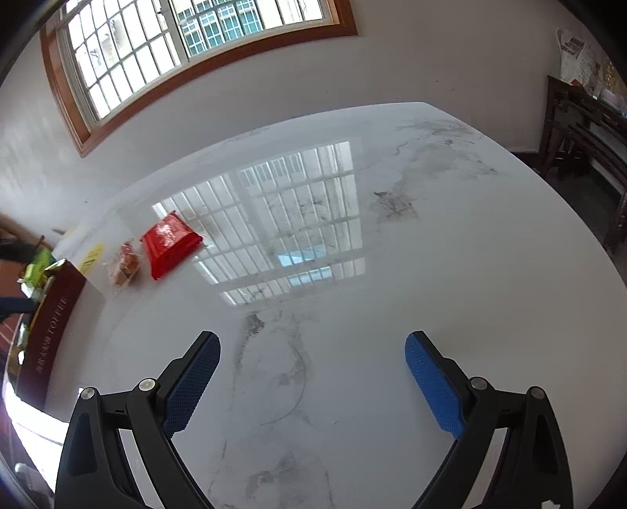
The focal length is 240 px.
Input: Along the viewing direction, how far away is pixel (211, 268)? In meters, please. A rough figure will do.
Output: 0.19
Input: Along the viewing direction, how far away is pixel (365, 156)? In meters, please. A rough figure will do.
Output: 0.26
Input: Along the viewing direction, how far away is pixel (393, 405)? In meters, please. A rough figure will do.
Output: 0.10
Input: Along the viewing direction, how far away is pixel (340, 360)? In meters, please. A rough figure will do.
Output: 0.12
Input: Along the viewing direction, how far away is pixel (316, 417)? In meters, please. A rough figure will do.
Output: 0.10
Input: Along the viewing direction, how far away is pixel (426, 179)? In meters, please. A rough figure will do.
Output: 0.21
